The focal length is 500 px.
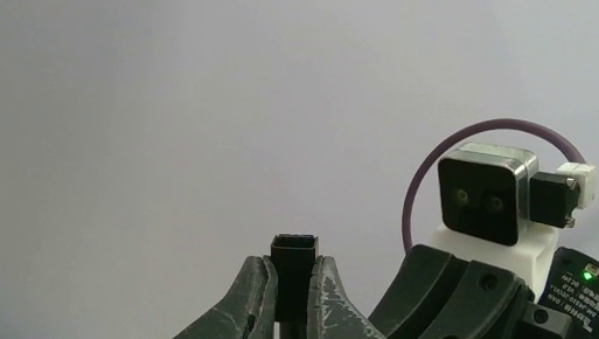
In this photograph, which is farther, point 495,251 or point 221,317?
point 495,251

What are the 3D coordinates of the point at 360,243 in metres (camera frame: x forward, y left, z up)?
(0.688, -0.084, -0.102)

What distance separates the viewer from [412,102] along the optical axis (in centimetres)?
70.3

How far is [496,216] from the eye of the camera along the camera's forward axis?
0.224 meters

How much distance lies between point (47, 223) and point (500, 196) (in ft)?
2.060

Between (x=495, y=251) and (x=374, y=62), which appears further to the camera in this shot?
(x=374, y=62)

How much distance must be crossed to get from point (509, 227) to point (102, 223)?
583 mm

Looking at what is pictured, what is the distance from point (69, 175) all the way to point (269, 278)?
2.094 ft

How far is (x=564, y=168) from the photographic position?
22.6 cm

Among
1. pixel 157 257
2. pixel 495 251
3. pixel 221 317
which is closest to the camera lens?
pixel 221 317

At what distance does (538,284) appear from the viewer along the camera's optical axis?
0.219 m

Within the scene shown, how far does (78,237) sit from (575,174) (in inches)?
24.67

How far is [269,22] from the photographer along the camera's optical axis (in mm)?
698

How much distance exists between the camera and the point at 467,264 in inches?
8.65

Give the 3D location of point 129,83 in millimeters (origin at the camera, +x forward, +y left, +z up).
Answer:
(689, 228, 115)

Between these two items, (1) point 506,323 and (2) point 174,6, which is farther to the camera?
(2) point 174,6

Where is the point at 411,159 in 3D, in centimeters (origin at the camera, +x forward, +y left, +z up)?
(70.0, -15.8, 1.4)

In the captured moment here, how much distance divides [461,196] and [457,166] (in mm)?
15

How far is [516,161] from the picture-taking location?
221 millimetres

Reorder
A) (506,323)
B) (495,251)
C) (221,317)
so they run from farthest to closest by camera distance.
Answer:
(495,251) > (506,323) > (221,317)

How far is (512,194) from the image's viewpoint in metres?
0.216

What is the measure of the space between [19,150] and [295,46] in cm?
39.6

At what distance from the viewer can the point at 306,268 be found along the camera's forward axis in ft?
0.424
